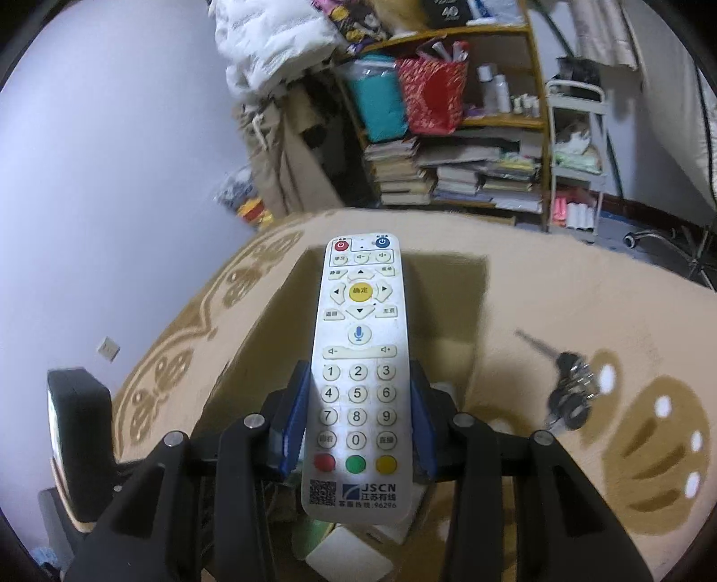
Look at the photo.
Guess how far point <489, 357> is from the lens. In cm, please. Tell me briefly.
Maybe 22.2 cm.
What's the distance from my viewpoint to point <238, 330> (cm)? Tell me briefly.
I'd say 35.2 cm.
Point <188, 393> and point <390, 239>: which is further from the camera? Tell me briefly.
Probably point <188, 393>.
How far does point <283, 213> lie from the point of view of this shot (cm)? Tell me briefly.
It's 110.2 cm away.
Give the 3D distance separating point <489, 357> and point <418, 189>. In cm, please. Tell me briefly.
roughly 89.4 cm
Would you say point <343, 244> lies more than 7 cm from where the camera is? Return a boolean.
True
How far does the camera sit from point <418, 189> (cm)? Tell me briefly.
Point <418, 189> sits about 97.8 cm away.
